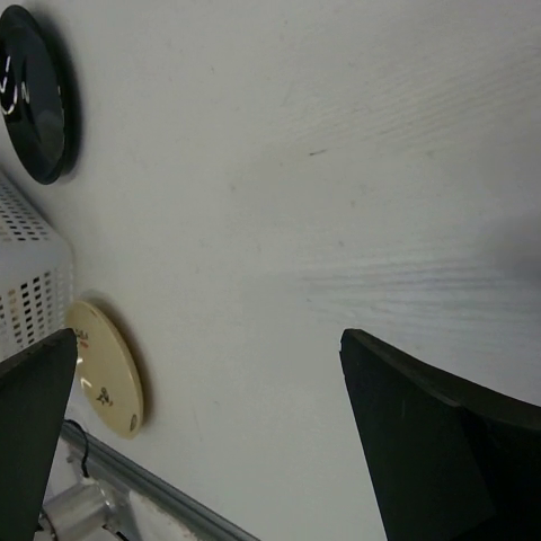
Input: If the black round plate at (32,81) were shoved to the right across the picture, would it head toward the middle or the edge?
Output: the middle
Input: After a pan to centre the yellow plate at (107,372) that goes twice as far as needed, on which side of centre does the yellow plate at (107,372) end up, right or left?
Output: right
